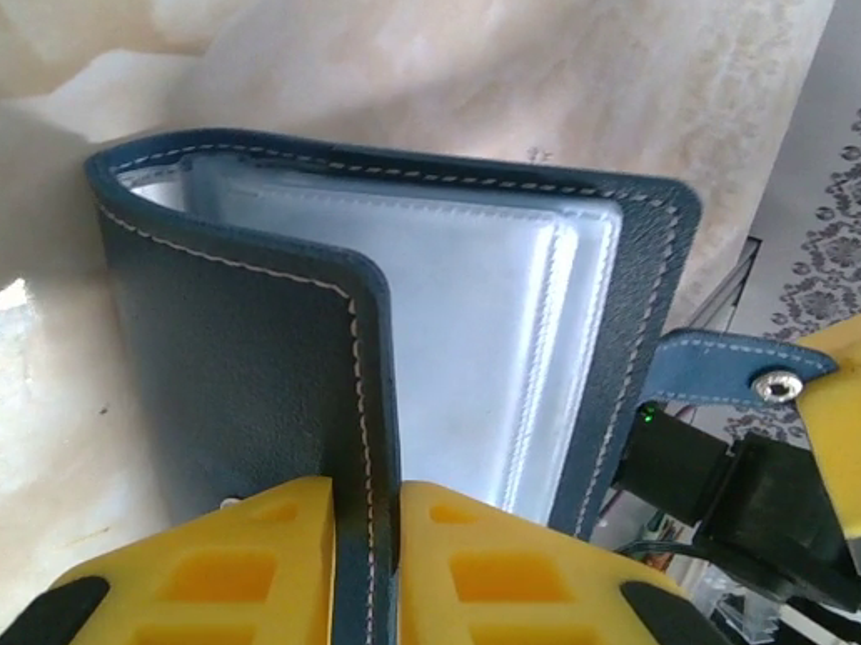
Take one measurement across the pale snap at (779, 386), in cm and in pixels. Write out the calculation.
Actual span ≈ 1.1 cm
Endpoints: (751, 386), (803, 386)
Apparent span = 803 − 751 = 52 px
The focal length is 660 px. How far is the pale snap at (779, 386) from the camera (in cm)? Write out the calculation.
Distance from the camera = focal length × actual span ÷ apparent span = 660 × 1.1 ÷ 52 = 14.0 cm
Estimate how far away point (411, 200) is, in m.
0.101
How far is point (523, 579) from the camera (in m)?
0.071
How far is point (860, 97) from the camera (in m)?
0.555
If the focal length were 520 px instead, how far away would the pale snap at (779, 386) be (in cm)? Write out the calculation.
Distance from the camera = focal length × actual span ÷ apparent span = 520 × 1.1 ÷ 52 = 11.0 cm
